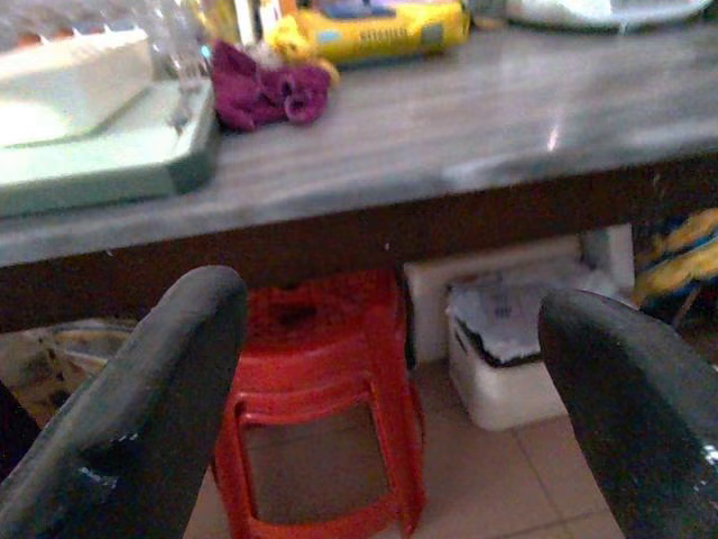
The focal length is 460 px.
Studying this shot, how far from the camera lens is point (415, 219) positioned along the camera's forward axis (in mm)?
321

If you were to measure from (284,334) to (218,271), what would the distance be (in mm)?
483

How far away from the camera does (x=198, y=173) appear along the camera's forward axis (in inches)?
11.84

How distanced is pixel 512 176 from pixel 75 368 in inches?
30.85

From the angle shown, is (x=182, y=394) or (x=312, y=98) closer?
(x=182, y=394)

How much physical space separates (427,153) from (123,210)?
205mm

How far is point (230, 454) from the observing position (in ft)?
2.08

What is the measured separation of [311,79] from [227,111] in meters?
0.09

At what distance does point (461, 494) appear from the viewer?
848 mm

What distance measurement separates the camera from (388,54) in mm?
582

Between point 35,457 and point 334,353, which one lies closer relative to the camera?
point 35,457

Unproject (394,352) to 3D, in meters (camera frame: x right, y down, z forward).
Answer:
(0.042, 0.112, 0.610)

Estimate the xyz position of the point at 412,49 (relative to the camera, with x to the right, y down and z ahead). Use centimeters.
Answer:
(6.4, -28.1, 58.9)

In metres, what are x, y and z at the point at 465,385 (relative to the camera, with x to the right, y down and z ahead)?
(0.212, 0.243, 0.946)

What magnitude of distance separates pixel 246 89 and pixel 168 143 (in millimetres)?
117

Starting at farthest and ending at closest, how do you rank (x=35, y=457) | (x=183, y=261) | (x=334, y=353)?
(x=334, y=353) → (x=183, y=261) → (x=35, y=457)

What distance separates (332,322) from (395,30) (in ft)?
1.21

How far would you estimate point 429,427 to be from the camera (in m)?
0.96

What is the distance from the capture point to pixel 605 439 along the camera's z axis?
7.8cm

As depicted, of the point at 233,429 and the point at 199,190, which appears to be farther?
the point at 233,429

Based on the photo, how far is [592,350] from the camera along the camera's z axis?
0.270 feet

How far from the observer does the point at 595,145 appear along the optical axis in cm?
31.7

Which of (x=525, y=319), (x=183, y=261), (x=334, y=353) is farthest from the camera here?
(x=525, y=319)
